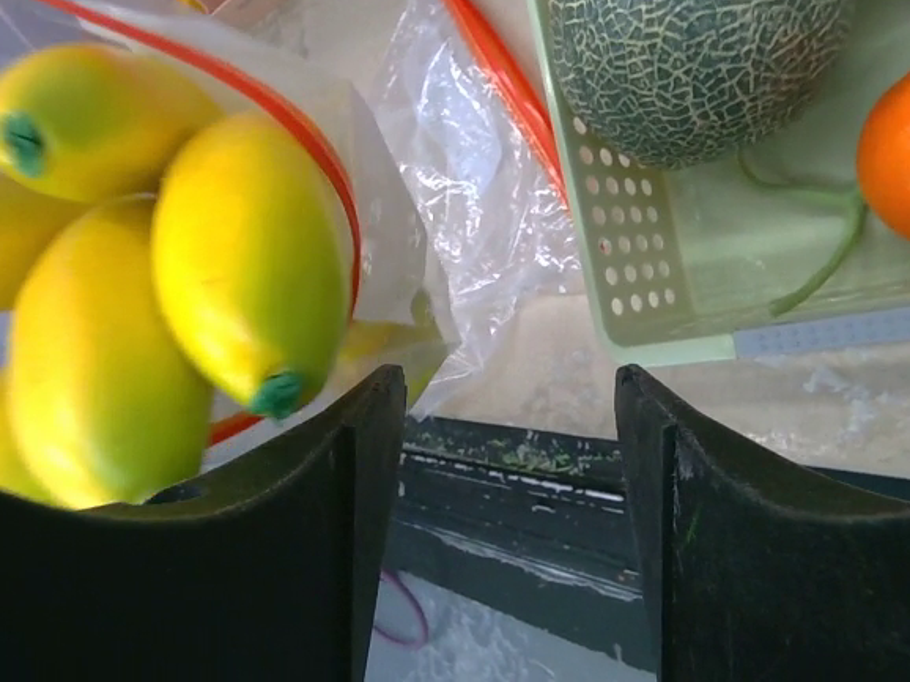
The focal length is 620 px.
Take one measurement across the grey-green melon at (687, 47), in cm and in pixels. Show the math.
Actual span ≈ 11.0 cm
Opposite edges: (551, 47), (843, 47)
Span in the image = 843 - 551 = 292 px
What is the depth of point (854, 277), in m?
0.288
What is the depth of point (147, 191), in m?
0.134
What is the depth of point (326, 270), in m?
0.122
